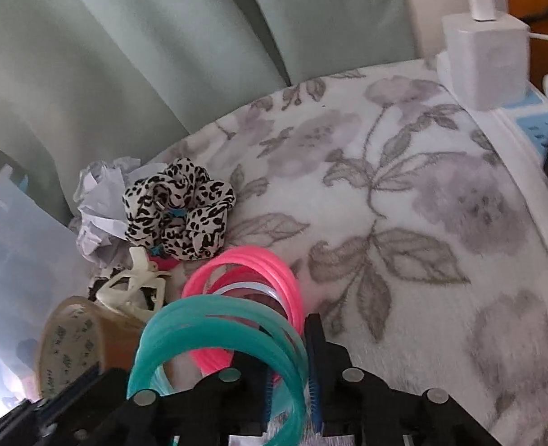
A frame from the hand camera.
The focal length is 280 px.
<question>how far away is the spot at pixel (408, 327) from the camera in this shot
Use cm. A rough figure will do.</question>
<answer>10 cm</answer>
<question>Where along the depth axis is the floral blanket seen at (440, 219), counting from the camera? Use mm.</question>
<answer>121 mm</answer>
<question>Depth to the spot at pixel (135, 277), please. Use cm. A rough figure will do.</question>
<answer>18 cm</answer>
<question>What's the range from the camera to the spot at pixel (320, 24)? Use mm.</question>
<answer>182 mm</answer>
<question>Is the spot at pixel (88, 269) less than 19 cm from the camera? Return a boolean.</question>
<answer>false</answer>
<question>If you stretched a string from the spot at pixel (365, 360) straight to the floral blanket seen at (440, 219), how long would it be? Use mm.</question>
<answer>78 mm</answer>
